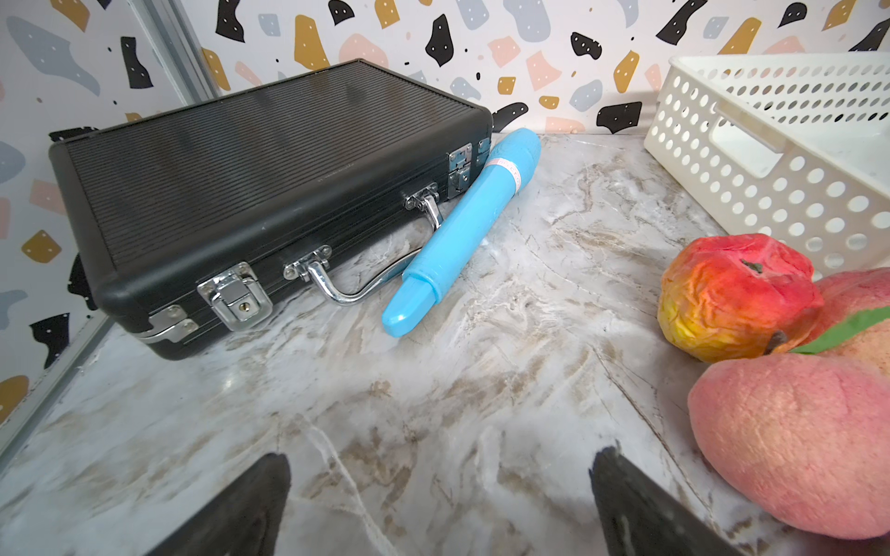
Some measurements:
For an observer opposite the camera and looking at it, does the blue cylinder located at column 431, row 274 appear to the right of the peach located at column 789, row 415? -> Yes
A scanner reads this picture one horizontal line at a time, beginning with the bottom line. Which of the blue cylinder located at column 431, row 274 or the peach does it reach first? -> The peach
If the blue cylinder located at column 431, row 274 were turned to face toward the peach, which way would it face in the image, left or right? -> Right
